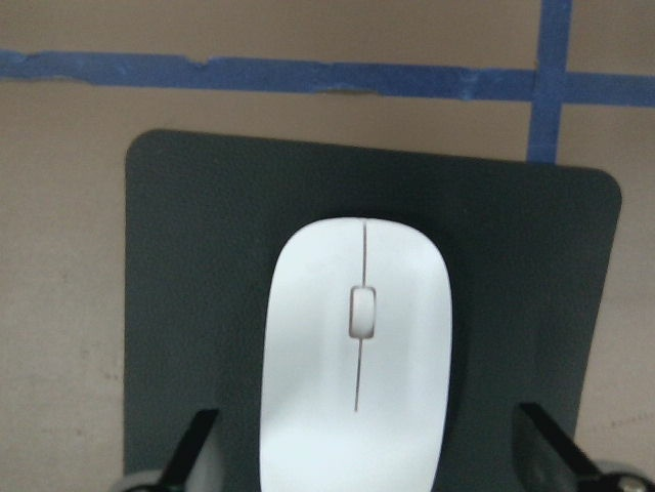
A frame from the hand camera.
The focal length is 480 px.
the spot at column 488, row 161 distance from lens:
15.8 centimetres.
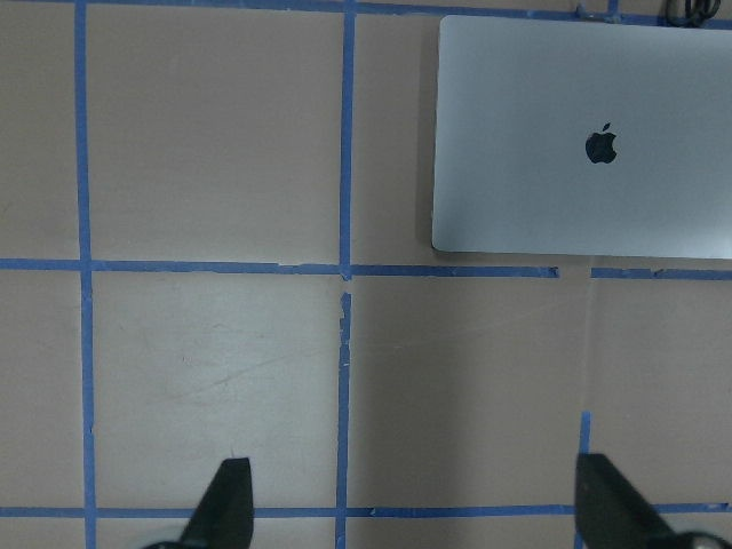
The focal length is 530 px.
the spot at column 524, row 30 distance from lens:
48.4 centimetres.
